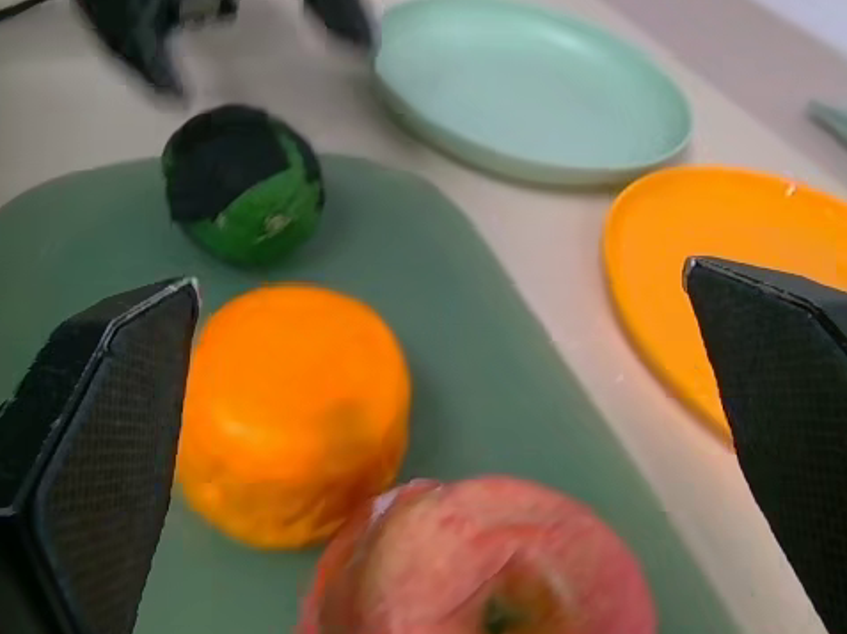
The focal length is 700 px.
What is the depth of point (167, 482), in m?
0.086
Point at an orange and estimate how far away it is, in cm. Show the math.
Pixel: (297, 396)
Opposite edges: (280, 548), (312, 287)
Size in pixels = √((312 - 280)² + (548 - 287)²) = 263 px
True size ≈ 7.3 cm
Distance from the camera = focal length × true size / size in pixels = 700 × 7.3 / 263 = 19.4 cm
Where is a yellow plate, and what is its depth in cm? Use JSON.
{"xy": [755, 219], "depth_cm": 36.1}
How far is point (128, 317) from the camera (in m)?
0.081
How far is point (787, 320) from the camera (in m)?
0.079
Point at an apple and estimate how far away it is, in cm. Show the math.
Pixel: (482, 579)
Opposite edges: (315, 578), (643, 578)
Size in pixels = 643 - 315 = 328 px
True size ≈ 7.3 cm
Distance from the camera = focal length × true size / size in pixels = 700 × 7.3 / 328 = 15.6 cm
